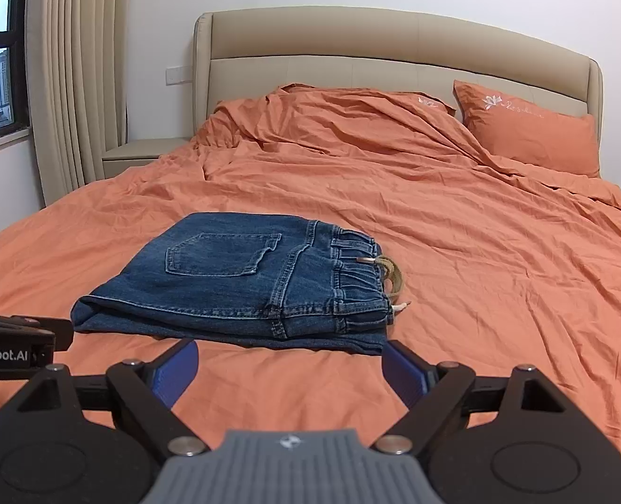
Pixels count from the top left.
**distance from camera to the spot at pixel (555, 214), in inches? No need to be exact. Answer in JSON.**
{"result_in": 27}

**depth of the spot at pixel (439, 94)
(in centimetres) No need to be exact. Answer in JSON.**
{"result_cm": 130}

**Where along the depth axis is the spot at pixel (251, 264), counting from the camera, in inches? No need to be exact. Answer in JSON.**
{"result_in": 15}

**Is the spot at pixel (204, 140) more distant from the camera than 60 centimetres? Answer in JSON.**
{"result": true}

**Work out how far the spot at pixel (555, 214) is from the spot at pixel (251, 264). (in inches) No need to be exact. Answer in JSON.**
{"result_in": 29}

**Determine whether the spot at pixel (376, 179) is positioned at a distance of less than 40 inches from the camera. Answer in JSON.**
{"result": true}

